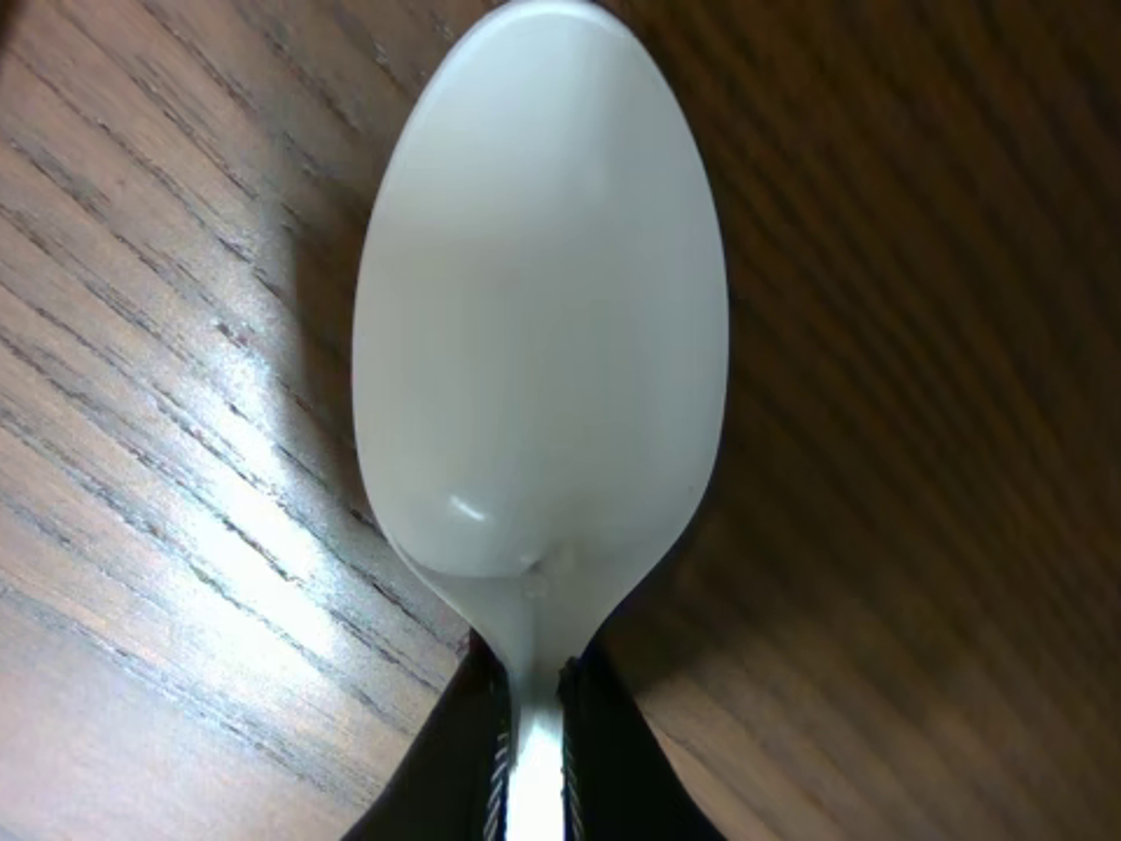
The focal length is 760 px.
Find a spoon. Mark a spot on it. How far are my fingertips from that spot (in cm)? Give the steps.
Where the fingertips would meet: at (519, 690), depth ≈ 9.5 cm
Spoon: at (540, 304), depth ≈ 7.3 cm
Ahead = object depth - fingertip depth = 7.3 - 9.5 = -2.2 cm
Right of the fingertips ≈ 0.2 cm
Down from the fingertips ≈ -4.5 cm
Straight-line distance = sqrt(ahead^2 + right^2 + down^2) = sqrt((-2.2)^2 + 0.2^2 + (-4.5)^2) = 5.0 cm
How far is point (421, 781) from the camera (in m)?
0.061
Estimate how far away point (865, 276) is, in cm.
7.5
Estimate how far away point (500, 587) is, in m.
0.087
